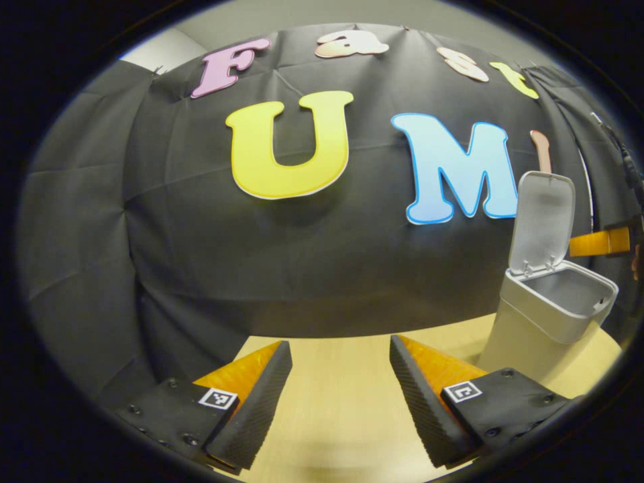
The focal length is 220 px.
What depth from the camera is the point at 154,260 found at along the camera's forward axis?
57.3 centimetres

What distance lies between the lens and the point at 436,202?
1.480ft

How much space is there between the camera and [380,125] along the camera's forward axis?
0.45m

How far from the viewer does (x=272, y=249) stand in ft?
1.71

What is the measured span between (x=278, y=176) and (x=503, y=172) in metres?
0.62

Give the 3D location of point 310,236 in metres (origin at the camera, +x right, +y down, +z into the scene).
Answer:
(-0.026, -0.014, 0.506)

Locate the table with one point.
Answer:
(335, 415)

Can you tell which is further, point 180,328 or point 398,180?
point 180,328

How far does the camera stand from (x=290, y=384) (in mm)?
398

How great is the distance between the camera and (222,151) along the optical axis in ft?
1.64

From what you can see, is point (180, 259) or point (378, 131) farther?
point (180, 259)

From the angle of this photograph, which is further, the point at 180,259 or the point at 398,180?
the point at 180,259

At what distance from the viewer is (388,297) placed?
0.52 metres

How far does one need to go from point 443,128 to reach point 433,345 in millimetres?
669

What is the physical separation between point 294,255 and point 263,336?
0.32m

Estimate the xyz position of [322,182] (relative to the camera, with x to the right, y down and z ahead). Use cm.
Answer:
(-0.1, -15.4, 47.9)

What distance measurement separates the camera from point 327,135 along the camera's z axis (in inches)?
18.22

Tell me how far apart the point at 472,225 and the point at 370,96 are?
0.47 meters
